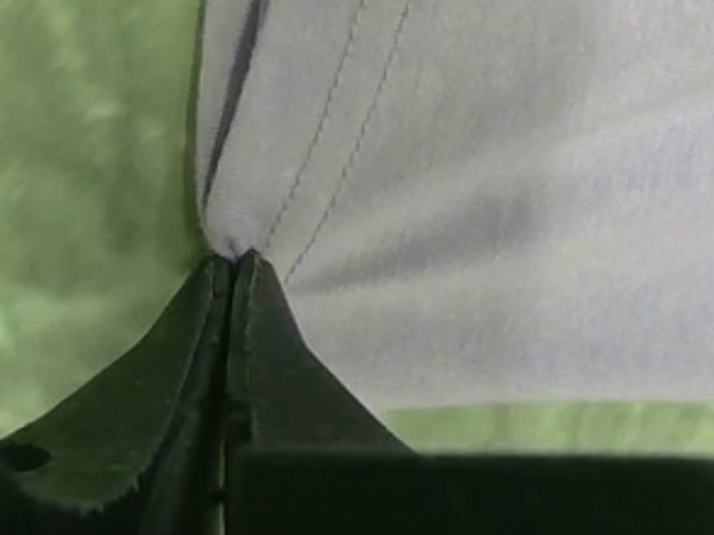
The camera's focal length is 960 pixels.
In this image, the depth of the point at (37, 257) is roughly 15cm.
In this image, the depth of the point at (500, 128) is roughly 15cm.
In this image, the depth of the point at (196, 91) is roughly 14cm.
In this image, the depth of the point at (91, 101) is roughly 13cm.
In this image, the depth of the point at (683, 353) is roughly 18cm.
In this image, the depth of the point at (683, 111) is roughly 15cm.
